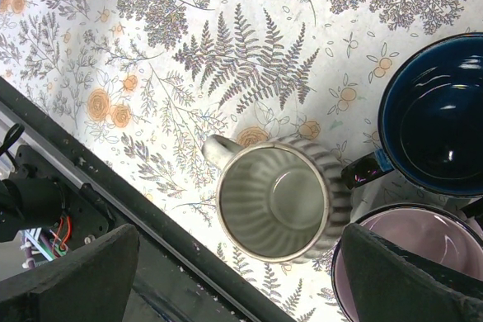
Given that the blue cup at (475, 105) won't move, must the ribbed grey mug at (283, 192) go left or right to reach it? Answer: right
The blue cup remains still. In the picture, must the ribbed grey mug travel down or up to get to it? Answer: up
